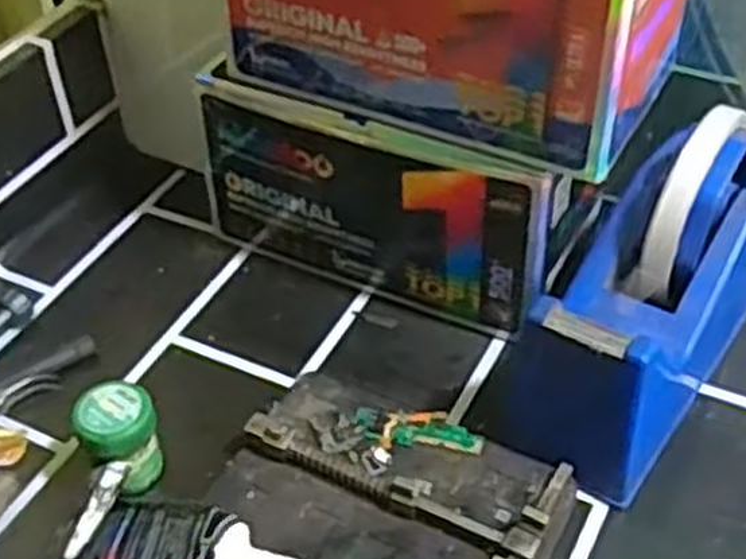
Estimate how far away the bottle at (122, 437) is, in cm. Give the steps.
Opposite edges: (122, 379), (122, 493)
True span ≈ 4.7 cm
Span in pixels = 493 − 379 = 114 px
Focal length ≈ 1040 px
Distance from the camera = focal length × true span ÷ span in pixels = 1040 × 4.7 ÷ 114 = 42.9 cm
